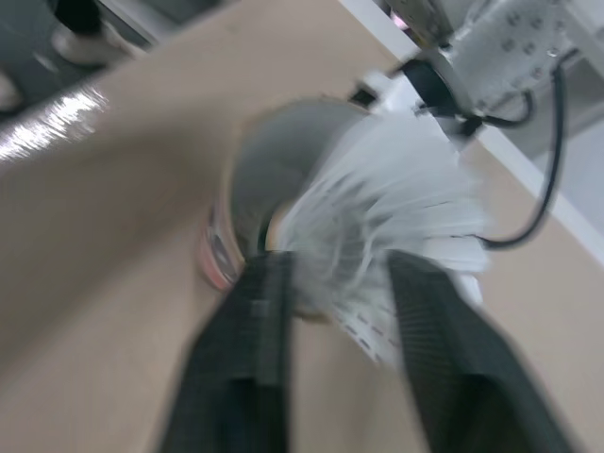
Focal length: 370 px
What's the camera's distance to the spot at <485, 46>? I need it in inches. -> 7.4
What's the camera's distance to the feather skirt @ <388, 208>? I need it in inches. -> 4.6
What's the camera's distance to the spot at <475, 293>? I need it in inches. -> 4.6
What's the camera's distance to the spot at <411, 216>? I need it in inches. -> 4.6
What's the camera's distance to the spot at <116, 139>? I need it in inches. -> 9.2
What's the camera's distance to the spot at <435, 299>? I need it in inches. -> 2.8
